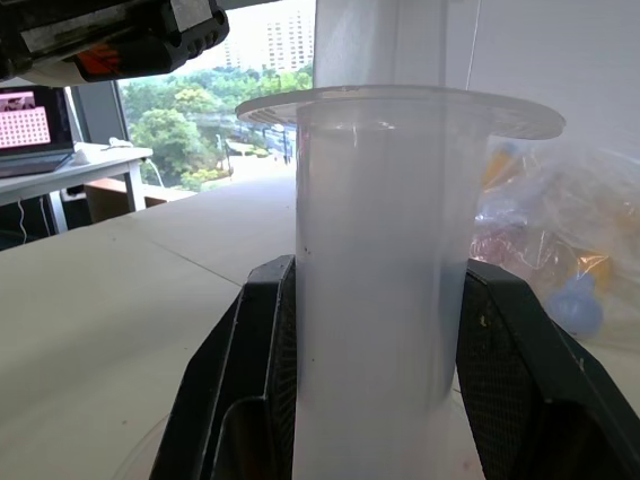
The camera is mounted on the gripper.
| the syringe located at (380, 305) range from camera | 78 mm |
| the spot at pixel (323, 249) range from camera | 80 mm |
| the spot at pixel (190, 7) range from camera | 113 mm |
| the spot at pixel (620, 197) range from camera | 387 mm |
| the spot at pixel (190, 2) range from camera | 112 mm |
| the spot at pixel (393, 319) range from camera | 79 mm |
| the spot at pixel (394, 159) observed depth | 74 mm |
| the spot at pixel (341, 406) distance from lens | 85 mm |
